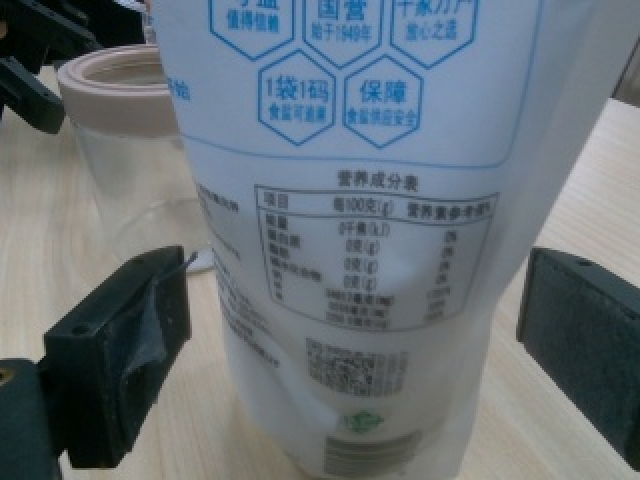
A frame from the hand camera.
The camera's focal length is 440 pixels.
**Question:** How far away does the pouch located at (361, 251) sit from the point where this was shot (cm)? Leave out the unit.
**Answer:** 7.2

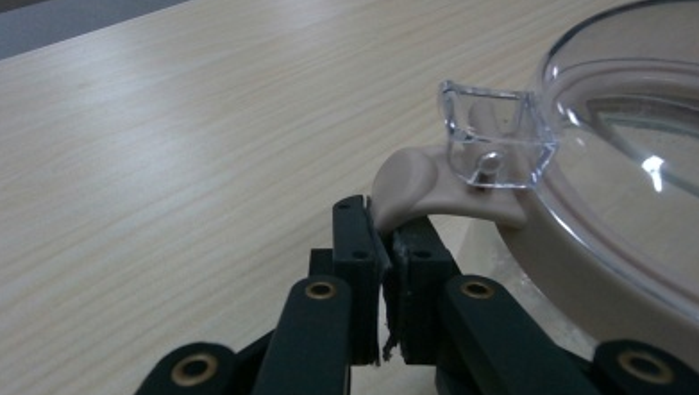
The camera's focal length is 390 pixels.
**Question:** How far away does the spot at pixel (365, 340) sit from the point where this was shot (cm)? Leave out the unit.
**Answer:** 7.8

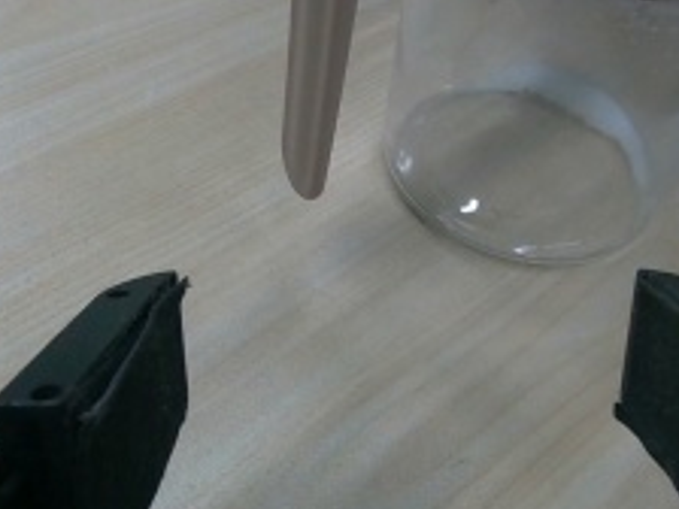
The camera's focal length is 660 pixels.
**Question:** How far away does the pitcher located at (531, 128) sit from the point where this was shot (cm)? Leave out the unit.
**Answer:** 13.5

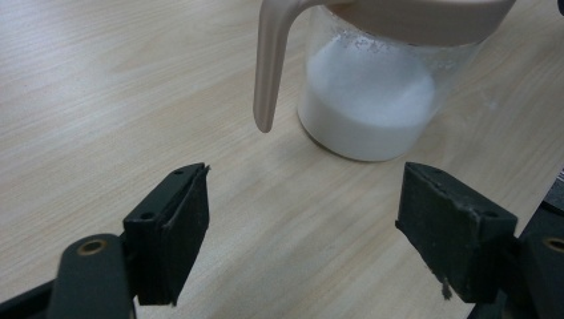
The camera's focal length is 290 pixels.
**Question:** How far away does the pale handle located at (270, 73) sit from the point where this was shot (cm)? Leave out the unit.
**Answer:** 11.9

